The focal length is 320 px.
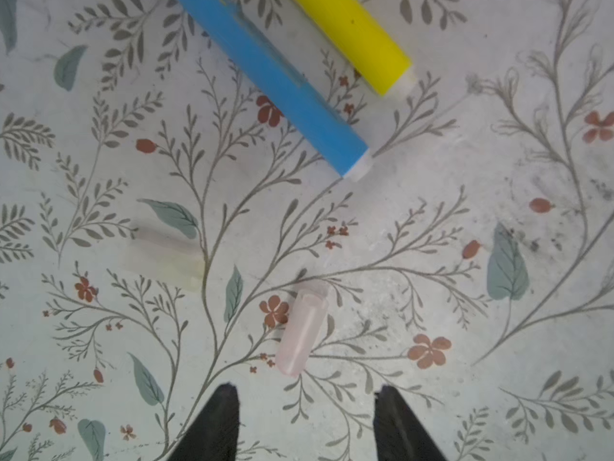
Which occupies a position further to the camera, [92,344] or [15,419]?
[15,419]

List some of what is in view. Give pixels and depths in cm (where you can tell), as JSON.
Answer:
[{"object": "clear pinkish pen cap", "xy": [301, 332]}, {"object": "yellow pen", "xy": [333, 14], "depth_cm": 11.3}, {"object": "fainter clear cap", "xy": [169, 255]}, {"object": "blue pen", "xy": [273, 74], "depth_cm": 12.2}]

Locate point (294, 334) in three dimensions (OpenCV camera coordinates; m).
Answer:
(-0.006, 0.047, 0.159)

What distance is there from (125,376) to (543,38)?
25.0cm

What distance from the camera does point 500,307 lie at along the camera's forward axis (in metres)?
0.143

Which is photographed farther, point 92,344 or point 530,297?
point 92,344

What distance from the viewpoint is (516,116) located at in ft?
0.406

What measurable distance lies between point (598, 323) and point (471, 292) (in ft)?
0.173

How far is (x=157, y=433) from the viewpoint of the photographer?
195 millimetres

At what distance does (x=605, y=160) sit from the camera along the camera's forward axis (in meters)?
0.123

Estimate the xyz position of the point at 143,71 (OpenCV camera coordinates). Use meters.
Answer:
(-0.073, -0.067, 0.143)

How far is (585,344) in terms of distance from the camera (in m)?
0.141

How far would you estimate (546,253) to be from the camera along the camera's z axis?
0.135 metres

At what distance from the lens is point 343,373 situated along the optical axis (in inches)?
6.47

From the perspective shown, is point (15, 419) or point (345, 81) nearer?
point (345, 81)

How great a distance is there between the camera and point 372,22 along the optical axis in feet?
0.371

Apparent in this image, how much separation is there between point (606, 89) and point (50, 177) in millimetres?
247

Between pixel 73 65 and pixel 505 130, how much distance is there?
191 millimetres
